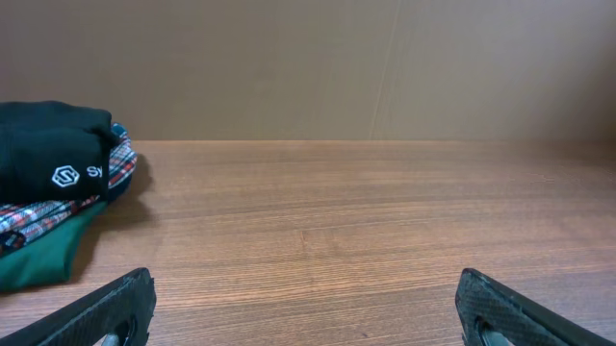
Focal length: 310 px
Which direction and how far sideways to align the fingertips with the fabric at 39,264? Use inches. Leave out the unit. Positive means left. 9.6
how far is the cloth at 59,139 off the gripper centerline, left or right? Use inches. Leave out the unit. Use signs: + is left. 10.8
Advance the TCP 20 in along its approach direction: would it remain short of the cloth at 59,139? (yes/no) No
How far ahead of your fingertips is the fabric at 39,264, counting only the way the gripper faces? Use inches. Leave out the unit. 5.7
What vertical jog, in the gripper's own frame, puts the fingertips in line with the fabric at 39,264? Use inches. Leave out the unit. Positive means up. -4.9
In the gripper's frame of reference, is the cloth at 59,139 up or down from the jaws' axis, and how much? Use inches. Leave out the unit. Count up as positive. -1.7
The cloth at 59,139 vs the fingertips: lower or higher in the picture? Higher
